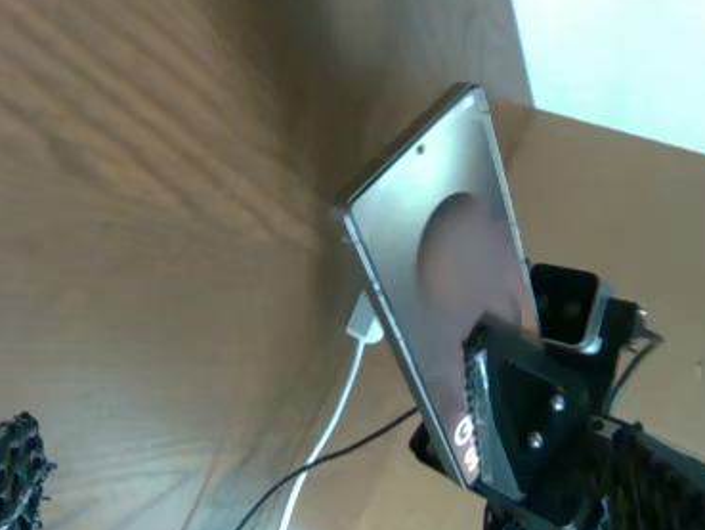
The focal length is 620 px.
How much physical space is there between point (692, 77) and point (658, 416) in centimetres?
47.2

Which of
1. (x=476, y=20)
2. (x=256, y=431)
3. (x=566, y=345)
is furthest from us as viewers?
(x=476, y=20)

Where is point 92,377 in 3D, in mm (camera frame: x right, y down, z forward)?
(-136, 59, 324)

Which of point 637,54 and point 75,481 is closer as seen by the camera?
point 75,481

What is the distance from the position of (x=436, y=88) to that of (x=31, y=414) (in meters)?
0.469

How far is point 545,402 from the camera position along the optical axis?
0.906 feet

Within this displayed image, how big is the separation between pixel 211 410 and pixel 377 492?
63.6 centimetres

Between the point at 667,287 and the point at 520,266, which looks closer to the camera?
the point at 520,266

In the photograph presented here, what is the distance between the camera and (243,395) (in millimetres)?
492

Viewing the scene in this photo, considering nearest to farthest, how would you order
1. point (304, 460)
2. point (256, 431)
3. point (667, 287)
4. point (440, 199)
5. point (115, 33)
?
point (440, 199), point (115, 33), point (256, 431), point (304, 460), point (667, 287)

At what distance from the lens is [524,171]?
1.023 m

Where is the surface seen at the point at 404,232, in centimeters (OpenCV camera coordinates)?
(1.7, -1.1, 20.6)

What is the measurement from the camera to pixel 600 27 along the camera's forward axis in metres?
0.704

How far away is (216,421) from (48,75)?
0.301m

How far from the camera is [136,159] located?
291 mm

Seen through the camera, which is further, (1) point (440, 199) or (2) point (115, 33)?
(2) point (115, 33)

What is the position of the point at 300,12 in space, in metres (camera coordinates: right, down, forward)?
(-0.031, -0.149, 0.361)

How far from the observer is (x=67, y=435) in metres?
0.323

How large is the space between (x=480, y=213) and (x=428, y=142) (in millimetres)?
43

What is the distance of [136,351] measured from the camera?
1.142 feet

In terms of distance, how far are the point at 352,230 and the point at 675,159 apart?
36.18 inches

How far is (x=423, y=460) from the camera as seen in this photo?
31.5cm

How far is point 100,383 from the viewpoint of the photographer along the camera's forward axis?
1.085 ft
